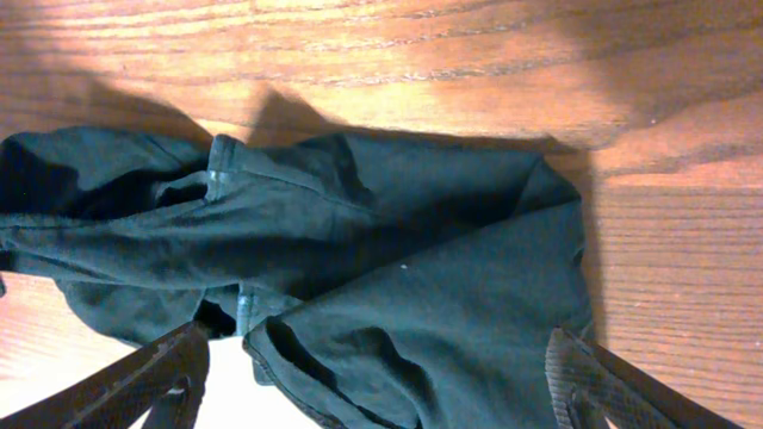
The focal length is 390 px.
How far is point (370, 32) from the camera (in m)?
0.18
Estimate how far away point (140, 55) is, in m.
0.22
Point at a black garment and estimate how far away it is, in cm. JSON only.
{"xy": [377, 252], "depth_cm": 18.6}
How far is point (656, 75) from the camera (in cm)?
15.4
